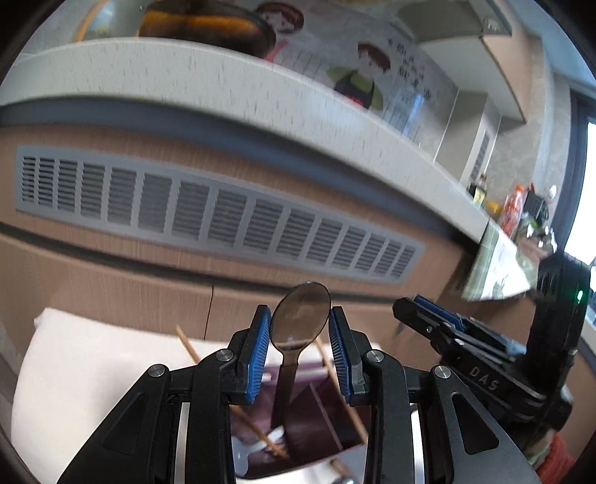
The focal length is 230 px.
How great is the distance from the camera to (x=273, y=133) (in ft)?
0.547

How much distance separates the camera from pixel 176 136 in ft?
0.516

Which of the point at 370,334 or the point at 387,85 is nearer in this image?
the point at 370,334

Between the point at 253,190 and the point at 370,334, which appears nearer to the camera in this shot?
the point at 253,190

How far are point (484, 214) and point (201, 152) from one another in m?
0.445

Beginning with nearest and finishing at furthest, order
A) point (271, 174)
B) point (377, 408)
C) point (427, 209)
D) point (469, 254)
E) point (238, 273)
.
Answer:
point (377, 408) → point (271, 174) → point (238, 273) → point (427, 209) → point (469, 254)

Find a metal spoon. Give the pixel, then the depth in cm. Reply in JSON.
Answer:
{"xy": [300, 317], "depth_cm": 12.1}

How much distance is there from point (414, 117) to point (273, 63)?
2.020 feet

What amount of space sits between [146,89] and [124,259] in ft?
0.576

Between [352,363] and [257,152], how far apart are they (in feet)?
0.589

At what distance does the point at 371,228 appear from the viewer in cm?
27.1

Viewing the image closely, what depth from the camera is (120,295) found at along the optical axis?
0.687 feet

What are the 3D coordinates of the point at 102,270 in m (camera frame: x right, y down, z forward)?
(-0.222, 0.022, 0.190)

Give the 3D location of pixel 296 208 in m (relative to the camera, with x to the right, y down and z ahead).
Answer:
(-0.002, -0.043, 0.228)

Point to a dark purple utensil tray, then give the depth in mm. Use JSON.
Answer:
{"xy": [317, 421], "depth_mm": 165}

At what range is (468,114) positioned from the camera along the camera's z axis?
70.7cm

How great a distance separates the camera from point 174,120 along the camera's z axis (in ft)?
0.489

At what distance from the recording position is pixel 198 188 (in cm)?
18.7

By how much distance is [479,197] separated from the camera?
0.748m
